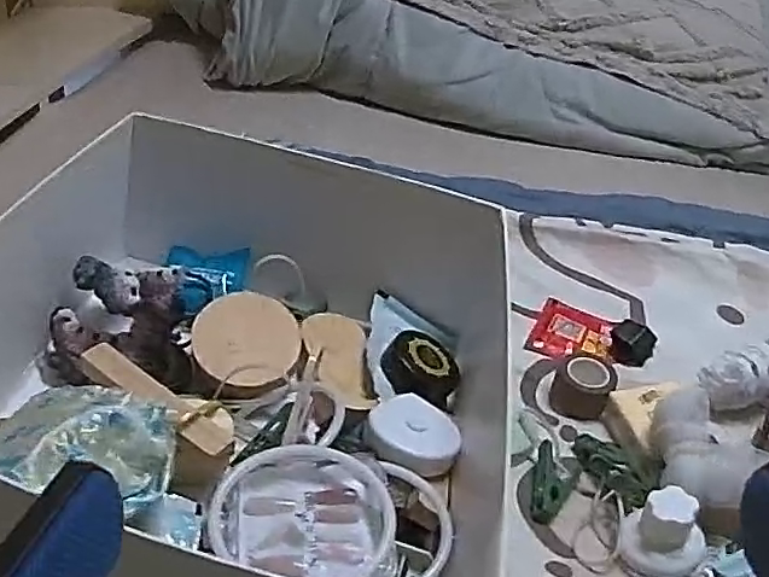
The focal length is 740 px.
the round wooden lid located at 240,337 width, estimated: 6.4 cm
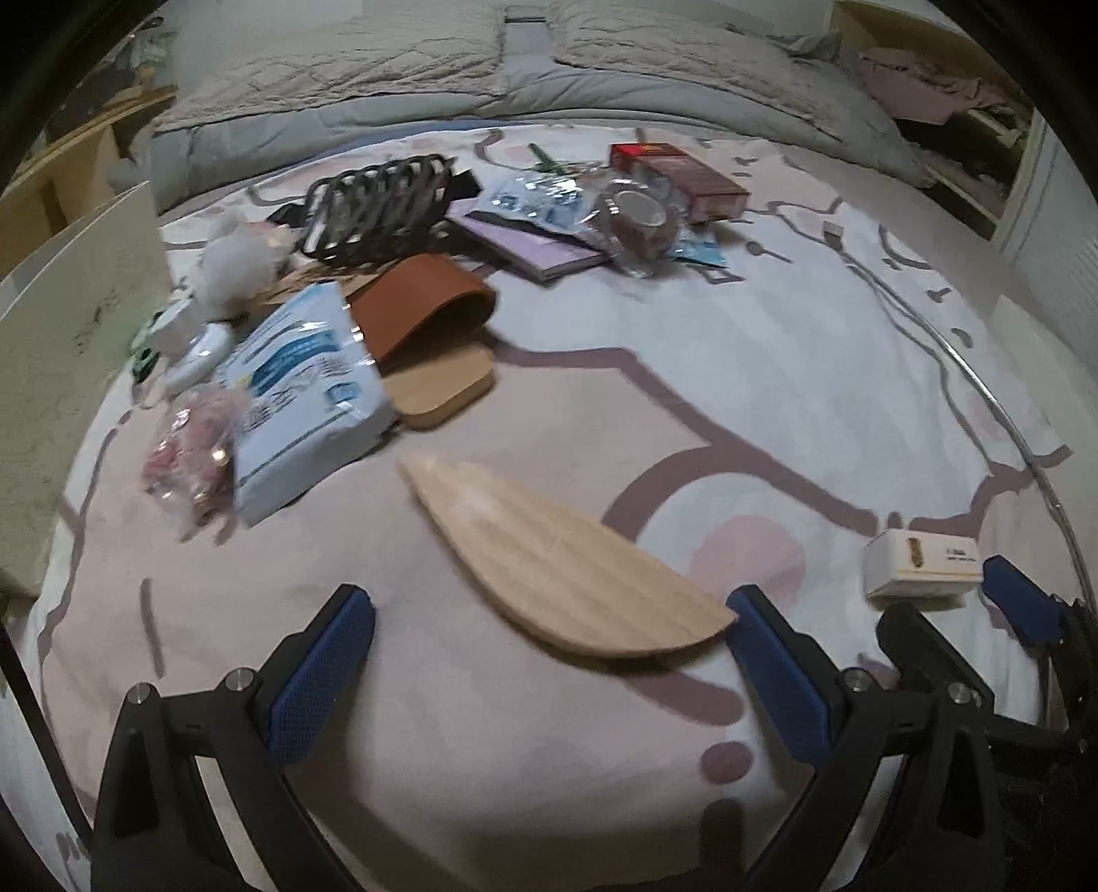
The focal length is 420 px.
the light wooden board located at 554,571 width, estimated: 3.2 cm
